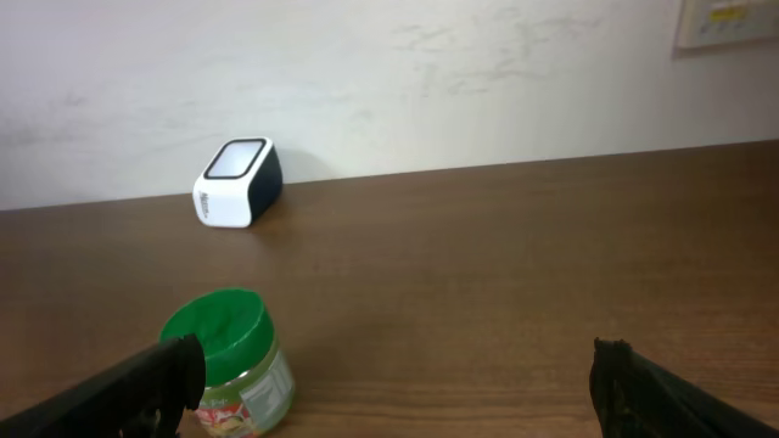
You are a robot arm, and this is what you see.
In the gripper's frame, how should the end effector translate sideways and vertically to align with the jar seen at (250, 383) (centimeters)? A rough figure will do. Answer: It's 8 cm left and 12 cm down in the gripper's frame.
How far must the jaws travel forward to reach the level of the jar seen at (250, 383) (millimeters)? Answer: 106 mm along the approach axis.
